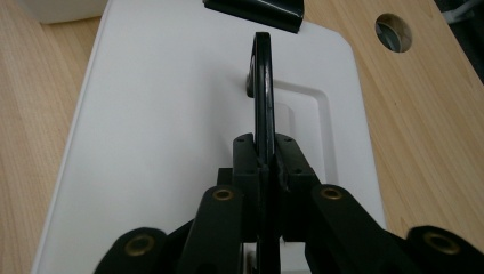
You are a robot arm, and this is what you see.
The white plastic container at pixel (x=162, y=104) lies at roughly 18.4 cm from the camera.
